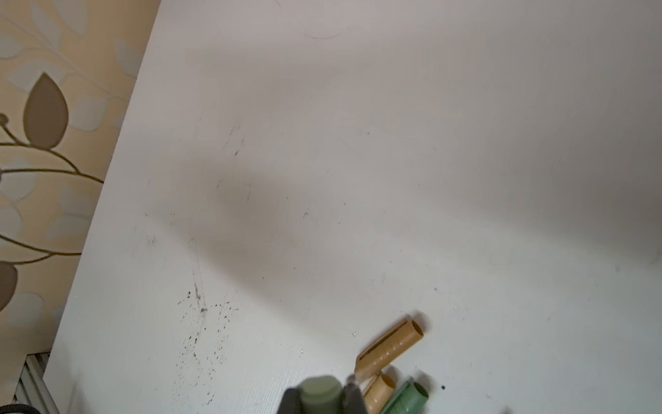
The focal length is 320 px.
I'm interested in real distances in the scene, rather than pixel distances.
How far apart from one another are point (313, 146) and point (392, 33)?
0.376ft

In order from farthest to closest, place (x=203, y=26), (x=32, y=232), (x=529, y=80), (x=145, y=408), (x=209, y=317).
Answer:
(x=32, y=232) > (x=203, y=26) > (x=145, y=408) > (x=209, y=317) > (x=529, y=80)

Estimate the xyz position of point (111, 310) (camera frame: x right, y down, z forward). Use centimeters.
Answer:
(-31.4, 13.9, 44.8)

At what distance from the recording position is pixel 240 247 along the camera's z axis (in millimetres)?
336

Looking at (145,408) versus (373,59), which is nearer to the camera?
(373,59)

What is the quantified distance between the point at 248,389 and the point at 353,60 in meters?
0.304

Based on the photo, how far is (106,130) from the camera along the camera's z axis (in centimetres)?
59.7

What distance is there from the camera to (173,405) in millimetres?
342

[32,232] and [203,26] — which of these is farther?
[32,232]

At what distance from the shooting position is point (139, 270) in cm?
43.1

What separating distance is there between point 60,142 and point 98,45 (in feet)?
0.562

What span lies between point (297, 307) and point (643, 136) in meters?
0.254

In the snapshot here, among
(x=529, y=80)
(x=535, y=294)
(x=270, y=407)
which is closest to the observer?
(x=535, y=294)

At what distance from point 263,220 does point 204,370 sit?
0.160 m

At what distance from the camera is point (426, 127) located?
0.839ft

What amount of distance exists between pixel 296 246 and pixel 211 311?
0.128m

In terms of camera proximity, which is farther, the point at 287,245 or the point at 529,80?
the point at 287,245

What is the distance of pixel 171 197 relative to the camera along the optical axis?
1.392ft

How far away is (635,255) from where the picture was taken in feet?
0.580

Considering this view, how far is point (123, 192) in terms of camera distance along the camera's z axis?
49.9cm

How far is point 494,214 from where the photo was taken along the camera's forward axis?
217mm

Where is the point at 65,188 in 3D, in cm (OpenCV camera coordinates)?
(-47.4, -3.0, 56.3)

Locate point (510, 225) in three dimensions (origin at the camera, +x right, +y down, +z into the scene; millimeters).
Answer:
(115, 11, 211)
